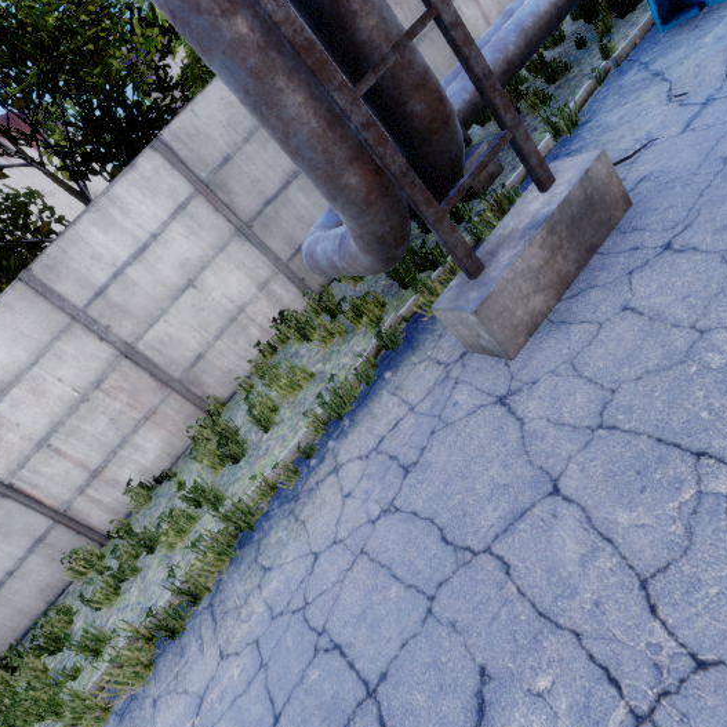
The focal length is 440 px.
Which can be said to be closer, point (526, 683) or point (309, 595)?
point (526, 683)

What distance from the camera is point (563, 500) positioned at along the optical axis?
2495 millimetres

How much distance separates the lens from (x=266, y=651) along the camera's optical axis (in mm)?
3286

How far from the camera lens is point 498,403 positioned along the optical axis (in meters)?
3.36

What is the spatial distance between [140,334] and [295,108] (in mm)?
5524

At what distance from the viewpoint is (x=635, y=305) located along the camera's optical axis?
3085mm

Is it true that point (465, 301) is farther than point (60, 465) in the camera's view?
No

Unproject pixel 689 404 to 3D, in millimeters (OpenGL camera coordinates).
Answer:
(1733, -224, -2376)

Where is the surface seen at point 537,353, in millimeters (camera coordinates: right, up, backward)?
(1338, 70, -3431)

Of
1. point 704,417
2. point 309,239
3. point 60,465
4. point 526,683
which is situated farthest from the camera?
point 60,465

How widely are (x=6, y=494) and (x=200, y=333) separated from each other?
398 centimetres

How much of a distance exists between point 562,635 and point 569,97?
23.4 ft

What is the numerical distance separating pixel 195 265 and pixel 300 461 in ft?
14.9

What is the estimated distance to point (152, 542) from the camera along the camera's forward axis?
604cm

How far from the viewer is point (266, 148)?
778cm

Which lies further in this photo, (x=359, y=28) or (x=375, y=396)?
(x=375, y=396)

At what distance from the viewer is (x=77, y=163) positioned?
8714mm

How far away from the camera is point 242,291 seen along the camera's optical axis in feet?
26.5

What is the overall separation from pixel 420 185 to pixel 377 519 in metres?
2.53

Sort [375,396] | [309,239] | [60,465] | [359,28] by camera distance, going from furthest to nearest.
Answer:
[60,465] > [309,239] > [375,396] > [359,28]

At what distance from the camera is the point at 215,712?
10.6 ft

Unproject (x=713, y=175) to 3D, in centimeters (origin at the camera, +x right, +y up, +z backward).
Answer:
(264, 141, -341)

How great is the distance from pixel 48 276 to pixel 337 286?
4661 millimetres
